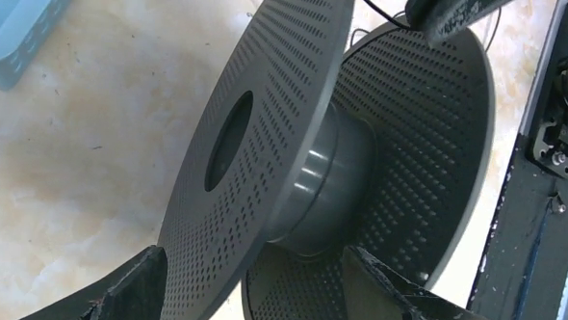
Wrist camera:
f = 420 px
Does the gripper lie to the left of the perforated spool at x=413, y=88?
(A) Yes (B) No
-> A
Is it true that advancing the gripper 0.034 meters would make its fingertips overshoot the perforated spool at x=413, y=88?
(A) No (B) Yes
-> A
